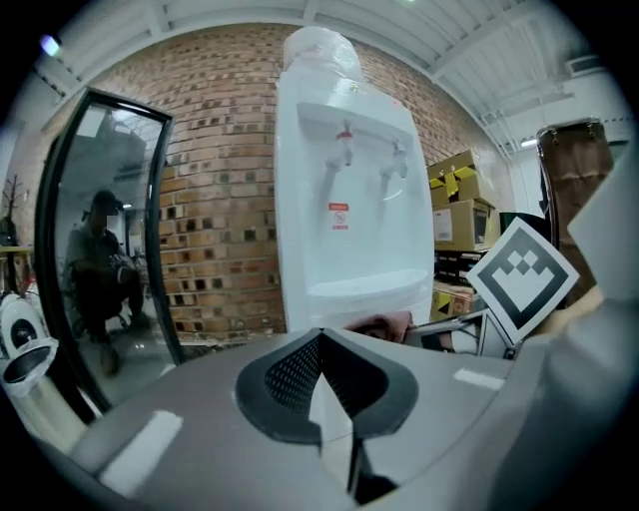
the spot at x=315, y=240 observed depth	22 cm
more distant of the spot at x=401, y=165 / the spot at x=415, y=159	The spot at x=415, y=159
greater camera distance (the spot at x=433, y=372, the spot at x=381, y=274)	The spot at x=381, y=274
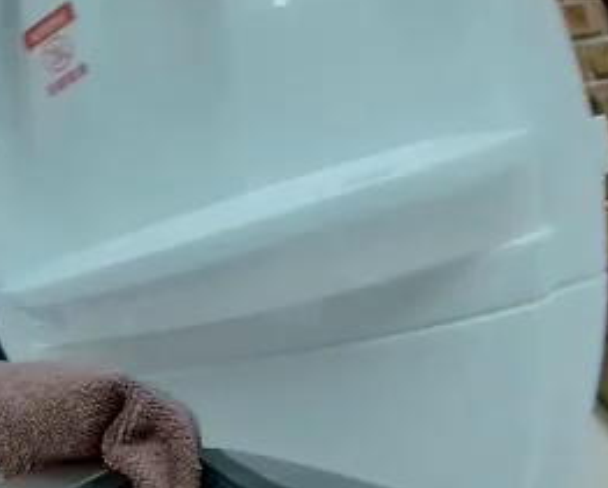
the spot at x=112, y=52 observed depth	14 cm
greater camera distance (the spot at x=98, y=417, the spot at x=198, y=317)	The spot at x=198, y=317
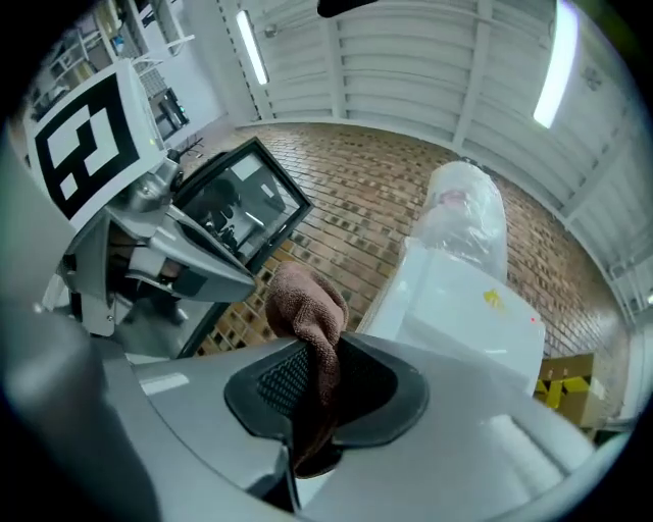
the cloth at x=306, y=307 observed depth	10 cm
greater camera distance (the spot at x=327, y=151, the spot at x=233, y=157)	The spot at x=327, y=151
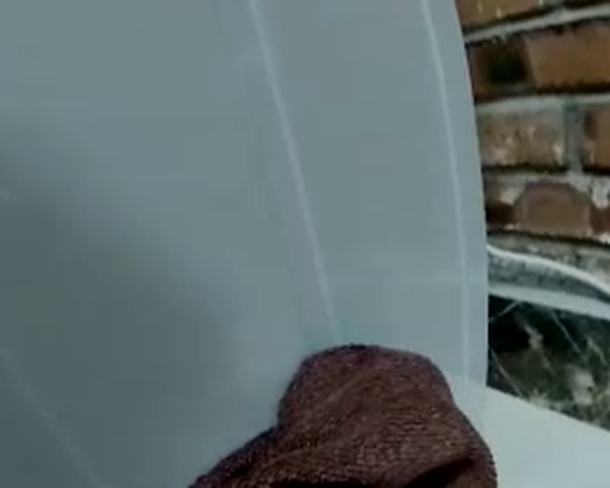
the cloth at x=364, y=430 observed depth	9 cm
greater camera distance (the spot at x=573, y=146, the spot at x=383, y=458)	The spot at x=573, y=146
